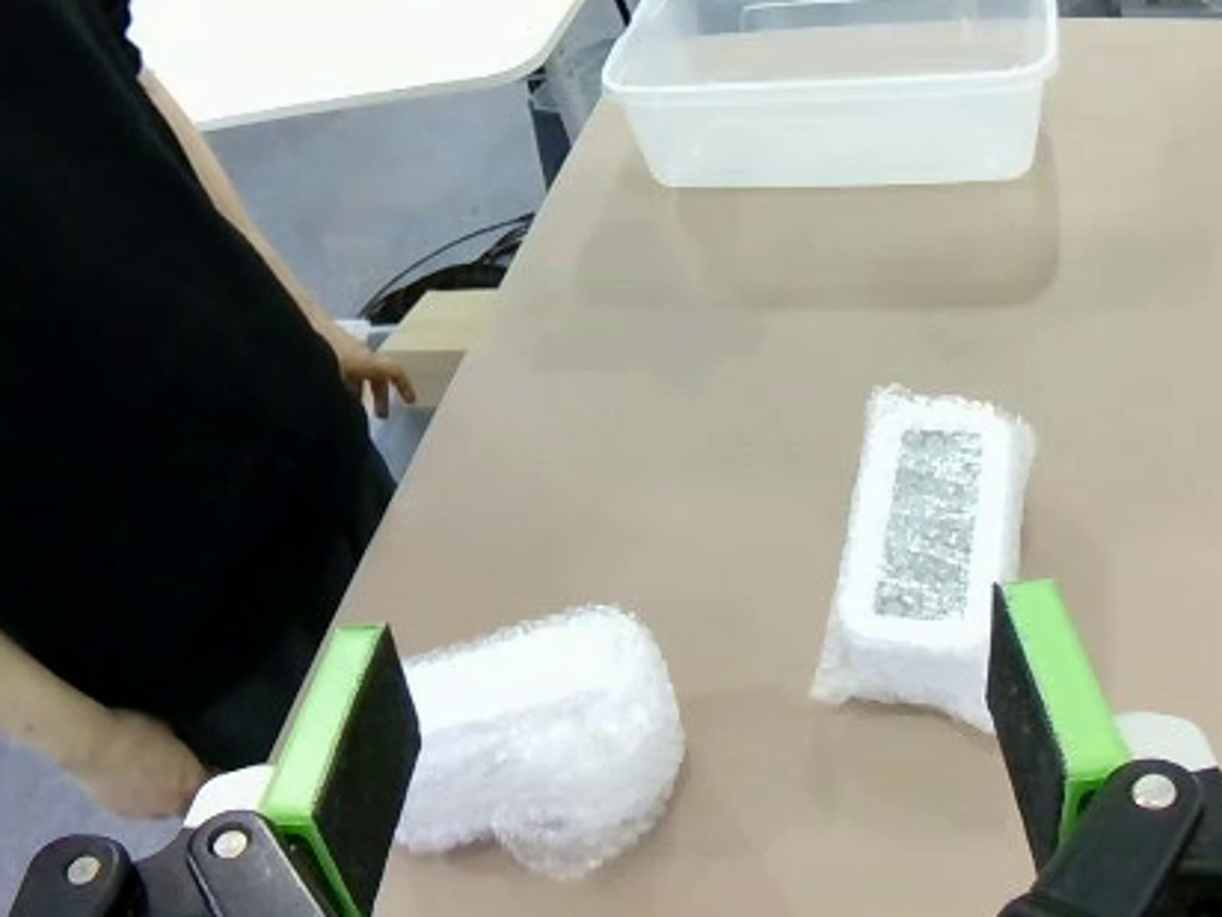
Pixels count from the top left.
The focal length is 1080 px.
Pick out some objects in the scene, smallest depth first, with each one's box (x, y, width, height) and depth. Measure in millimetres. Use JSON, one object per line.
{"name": "bubble wrapped package", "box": [397, 608, 288, 270], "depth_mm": 416}
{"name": "bubble wrapped package", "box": [813, 386, 222, 344], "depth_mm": 504}
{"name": "cardboard box", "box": [383, 288, 115, 122], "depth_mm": 1865}

